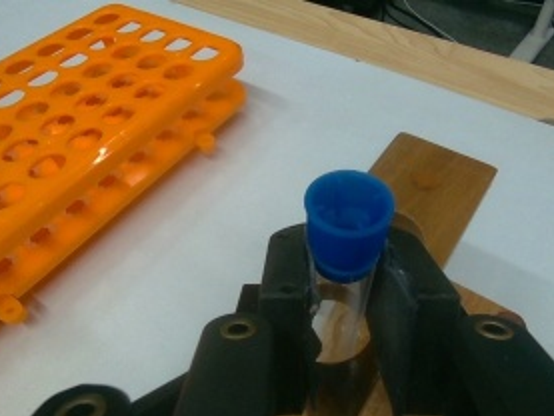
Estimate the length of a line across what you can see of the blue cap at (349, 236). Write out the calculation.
True span ≈ 1.8 cm
Edge pixels: (349, 171), (349, 281)
Span in pixels = 281 − 171 = 110 px
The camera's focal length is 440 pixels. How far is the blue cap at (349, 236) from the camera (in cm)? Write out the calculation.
Depth = focal length × true span ÷ span in pixels = 440 × 1.8 ÷ 110 = 7.2 cm
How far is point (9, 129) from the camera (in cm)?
22.6
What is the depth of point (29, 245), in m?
0.208
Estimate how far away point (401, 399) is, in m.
0.076
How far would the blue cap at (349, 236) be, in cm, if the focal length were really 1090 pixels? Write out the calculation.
Depth = focal length × true span ÷ span in pixels = 1090 × 1.8 ÷ 110 = 17.8 cm
